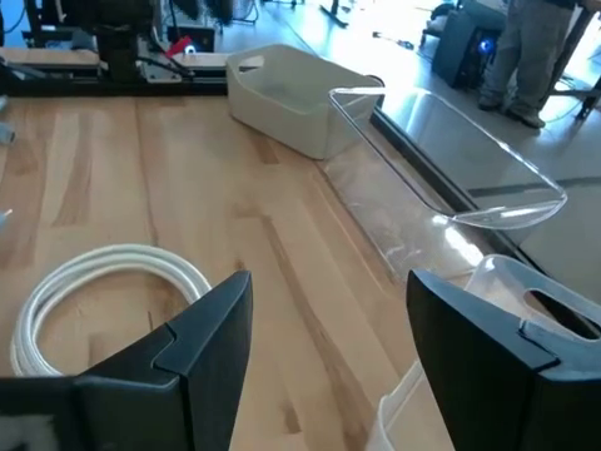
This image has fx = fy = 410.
Seen from the camera, the cream bin at [279, 85] lies at a depth of 0.66 m.
In terms of distance to the camera, between the spot at pixel [562, 90] and the spot at pixel [391, 421] the larger belongs to the spot at pixel [562, 90].
The spot at pixel [590, 23] is at a depth of 2.69 m.
